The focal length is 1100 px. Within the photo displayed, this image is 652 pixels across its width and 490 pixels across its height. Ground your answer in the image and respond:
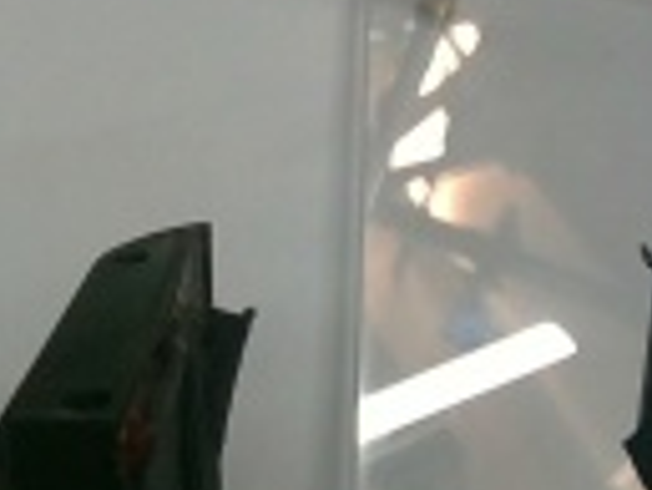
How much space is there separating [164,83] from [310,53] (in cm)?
3.1

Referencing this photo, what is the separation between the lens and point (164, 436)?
3.24 inches

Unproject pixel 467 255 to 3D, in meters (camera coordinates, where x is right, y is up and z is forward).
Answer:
(0.025, -0.002, 0.192)

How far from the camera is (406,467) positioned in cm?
16.4

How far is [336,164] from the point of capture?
200 millimetres

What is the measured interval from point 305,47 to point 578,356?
8.1 cm

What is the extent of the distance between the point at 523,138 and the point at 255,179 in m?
0.054

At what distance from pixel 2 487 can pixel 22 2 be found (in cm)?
15.8

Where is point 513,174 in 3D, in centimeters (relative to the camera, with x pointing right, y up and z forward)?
(3.5, 1.3, 20.6)

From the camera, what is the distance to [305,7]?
22.4 cm

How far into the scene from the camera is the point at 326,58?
0.216 metres

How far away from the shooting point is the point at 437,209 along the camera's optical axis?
197 millimetres

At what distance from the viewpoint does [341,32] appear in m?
0.222

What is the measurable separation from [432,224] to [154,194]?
0.160 feet

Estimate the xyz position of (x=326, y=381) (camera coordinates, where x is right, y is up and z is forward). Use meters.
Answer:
(0.000, -0.021, 0.171)

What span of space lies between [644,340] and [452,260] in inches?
1.40

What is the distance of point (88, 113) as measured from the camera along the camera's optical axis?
0.197m

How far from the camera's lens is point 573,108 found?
0.220m
